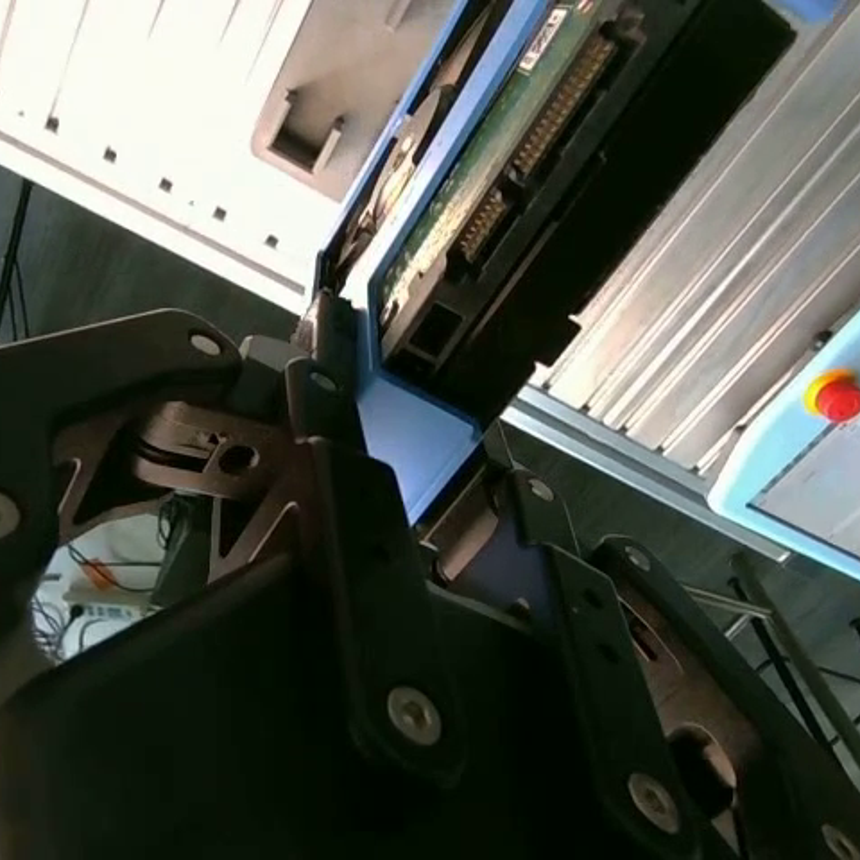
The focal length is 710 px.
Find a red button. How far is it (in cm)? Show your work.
Pixel: (839, 396)
Endpoints: (820, 374), (847, 421)
Size in pixels = sqrt((847 - 820)**2 + (421 - 374)**2) = 54 px
Real size ~ 3.7 cm
Distance = focal length * real size / size in pixels = 710 * 3.7 / 54 = 48.6 cm
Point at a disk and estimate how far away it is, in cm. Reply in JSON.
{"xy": [490, 162], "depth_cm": 12.0}
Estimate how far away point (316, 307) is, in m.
0.152
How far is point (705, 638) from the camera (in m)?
0.108
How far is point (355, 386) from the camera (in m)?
0.127
